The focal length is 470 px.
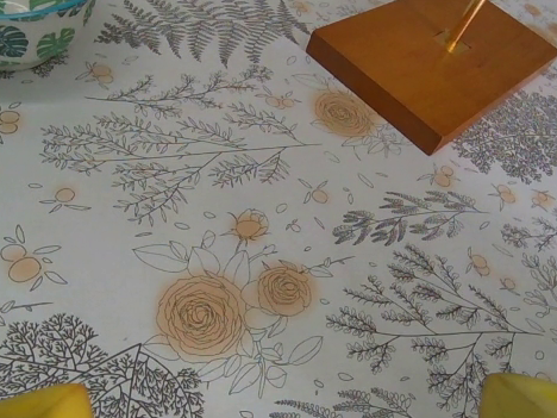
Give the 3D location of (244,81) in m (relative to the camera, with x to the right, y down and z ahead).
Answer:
(-0.022, -0.083, 0.307)

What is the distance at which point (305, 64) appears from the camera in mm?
335

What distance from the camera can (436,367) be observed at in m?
0.22

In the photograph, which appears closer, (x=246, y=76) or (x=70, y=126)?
(x=70, y=126)

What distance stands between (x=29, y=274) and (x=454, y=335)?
0.20 m

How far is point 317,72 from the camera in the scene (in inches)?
13.15

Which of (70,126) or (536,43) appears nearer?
(70,126)

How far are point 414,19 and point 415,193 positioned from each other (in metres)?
0.17

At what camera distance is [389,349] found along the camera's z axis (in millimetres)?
217

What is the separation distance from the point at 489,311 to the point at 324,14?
0.26m

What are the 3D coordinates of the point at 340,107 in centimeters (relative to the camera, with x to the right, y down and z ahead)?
(4.2, -6.8, 31.6)

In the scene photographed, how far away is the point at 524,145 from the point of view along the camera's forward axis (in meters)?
0.35

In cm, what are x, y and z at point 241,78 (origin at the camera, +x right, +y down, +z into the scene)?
(-2.5, -8.5, 30.8)

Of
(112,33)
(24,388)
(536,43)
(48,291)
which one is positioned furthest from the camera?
(536,43)

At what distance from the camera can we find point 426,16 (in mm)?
388

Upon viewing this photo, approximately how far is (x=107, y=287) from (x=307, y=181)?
0.12m

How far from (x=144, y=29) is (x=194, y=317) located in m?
0.21

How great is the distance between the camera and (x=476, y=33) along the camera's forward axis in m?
0.39

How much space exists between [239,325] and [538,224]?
211 mm

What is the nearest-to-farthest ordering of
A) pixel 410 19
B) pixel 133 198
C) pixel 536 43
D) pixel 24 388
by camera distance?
pixel 24 388 → pixel 133 198 → pixel 410 19 → pixel 536 43

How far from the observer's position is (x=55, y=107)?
0.25m

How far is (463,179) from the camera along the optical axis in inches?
11.99

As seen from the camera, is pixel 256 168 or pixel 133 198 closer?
pixel 133 198
